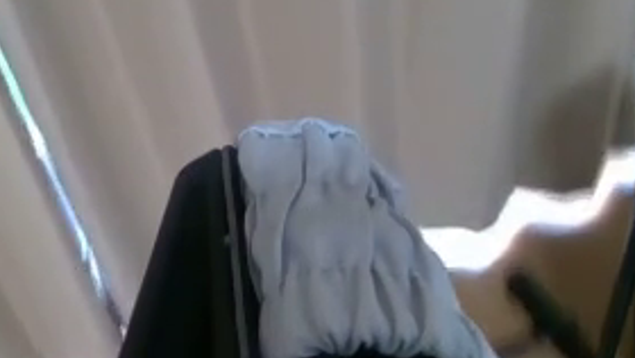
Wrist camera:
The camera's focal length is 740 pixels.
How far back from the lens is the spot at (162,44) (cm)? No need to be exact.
77 cm
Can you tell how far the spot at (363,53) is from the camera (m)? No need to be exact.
0.87 m
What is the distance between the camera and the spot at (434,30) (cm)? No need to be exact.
92 cm
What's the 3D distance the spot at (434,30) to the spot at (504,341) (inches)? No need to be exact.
19 in
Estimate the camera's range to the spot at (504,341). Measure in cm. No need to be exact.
111 cm
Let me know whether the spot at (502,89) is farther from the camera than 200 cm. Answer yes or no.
no
